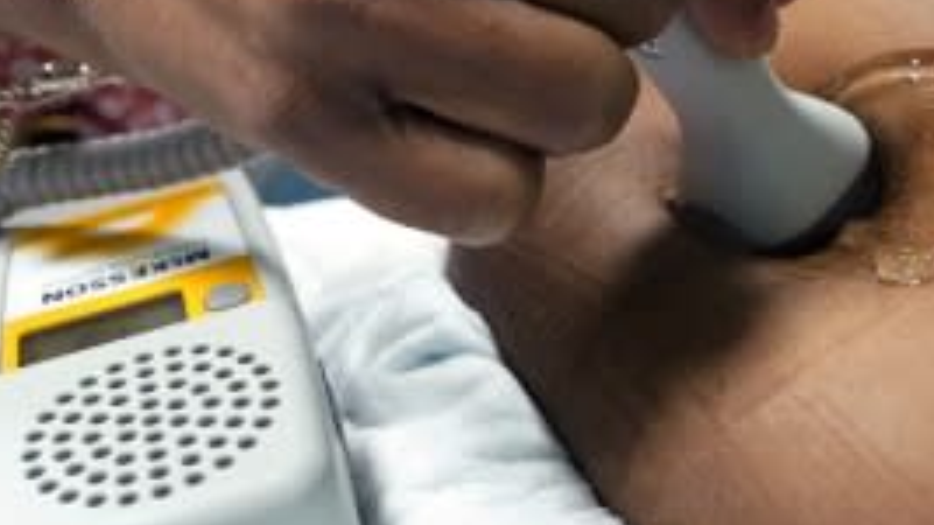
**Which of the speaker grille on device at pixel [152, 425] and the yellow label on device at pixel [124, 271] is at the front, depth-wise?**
The speaker grille on device.

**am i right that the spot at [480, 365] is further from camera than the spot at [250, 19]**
Yes.

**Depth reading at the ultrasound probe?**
331 mm.

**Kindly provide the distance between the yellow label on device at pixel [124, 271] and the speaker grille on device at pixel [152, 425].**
65 mm.

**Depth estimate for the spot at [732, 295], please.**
329 mm.

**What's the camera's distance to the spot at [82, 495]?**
298 mm.

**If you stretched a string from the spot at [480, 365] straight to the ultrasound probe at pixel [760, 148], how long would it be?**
82 mm.

